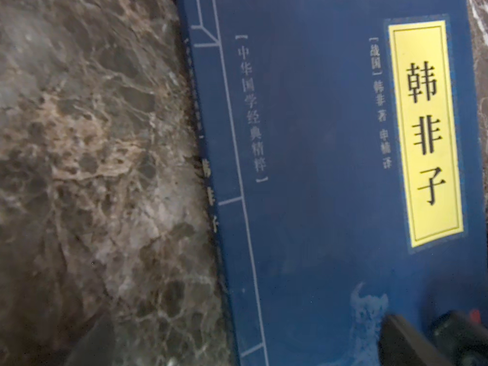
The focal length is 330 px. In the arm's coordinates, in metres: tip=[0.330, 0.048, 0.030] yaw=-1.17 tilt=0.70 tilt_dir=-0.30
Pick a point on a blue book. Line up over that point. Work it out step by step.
Blue book: at (334, 86)
Spot straight below the gripper: (207, 304)
Offset right in the picture: about 0.048 m
Offset up in the picture: about 0.075 m
Picture right, in the arm's axes = (cos(yaw), sin(yaw)) = (cos(-1.17), sin(-1.17)) = (0.390, -0.921)
Picture up, in the arm's axes = (-sin(yaw), cos(yaw)) = (0.921, 0.390)
Move = offset right * picture right + offset up * picture up = 0.048 * (0.390, -0.921) + 0.075 * (0.921, 0.390) = (0.088, -0.015) m
Target = tip + move = (0.330, 0.048) + (0.088, -0.015) = (0.418, 0.033) m
Distance to move = sqrt(0.088^2 + (-0.015)^2) = 0.089 m
Lined up to begin with (within 0.02 m)? 0.089 >= 0.02, so no
